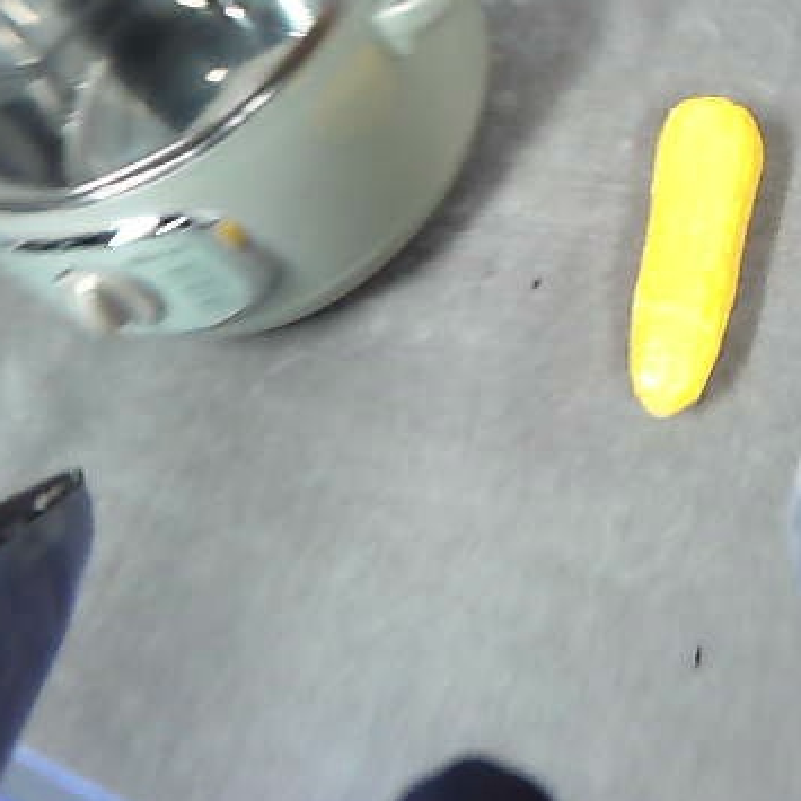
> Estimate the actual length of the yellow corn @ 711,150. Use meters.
Tip to tip, the yellow corn @ 711,150 measures about 0.129 m.
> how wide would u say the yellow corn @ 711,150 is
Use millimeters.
Side to side, the width of the yellow corn @ 711,150 is about 37 mm.
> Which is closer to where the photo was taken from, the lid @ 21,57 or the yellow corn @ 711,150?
Between the lid @ 21,57 and the yellow corn @ 711,150, the one more in the foreground is the yellow corn.
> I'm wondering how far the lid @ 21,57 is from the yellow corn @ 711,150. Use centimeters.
In the real scene, the yellow corn @ 711,150 and the lid @ 21,57 are separated by 32.8 cm, point to point.
